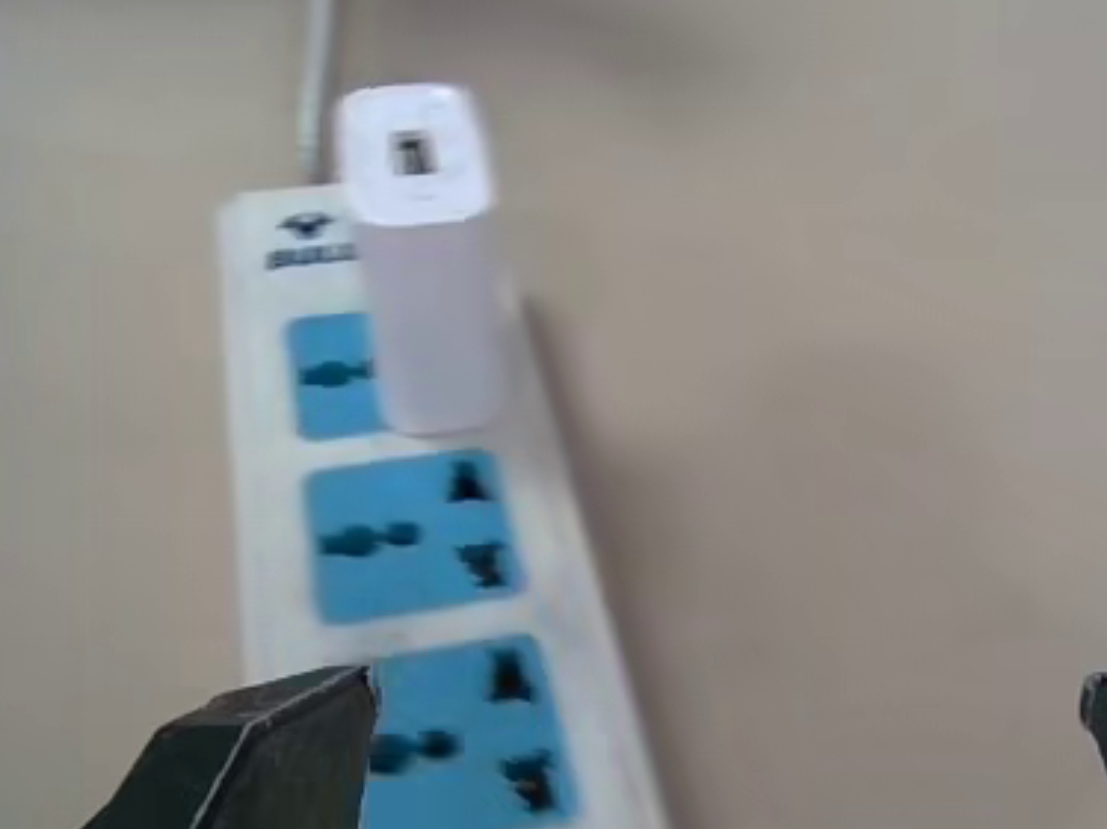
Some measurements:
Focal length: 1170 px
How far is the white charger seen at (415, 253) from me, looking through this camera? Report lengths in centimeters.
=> From the lens, the white charger seen at (415, 253) is about 18.7 cm away.
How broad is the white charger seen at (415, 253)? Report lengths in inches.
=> Edge to edge, the white charger seen at (415, 253) spans 0.9 in.
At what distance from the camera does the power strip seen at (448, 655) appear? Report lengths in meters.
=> From the viewpoint of this photo, the power strip seen at (448, 655) is 0.188 m away.
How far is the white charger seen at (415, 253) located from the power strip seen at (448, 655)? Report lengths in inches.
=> The 3D distance between the white charger seen at (415, 253) and the power strip seen at (448, 655) comes to 2.5 in.
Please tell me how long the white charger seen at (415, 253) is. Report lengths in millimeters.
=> The physical length of the white charger seen at (415, 253) comes to roughly 60 mm.
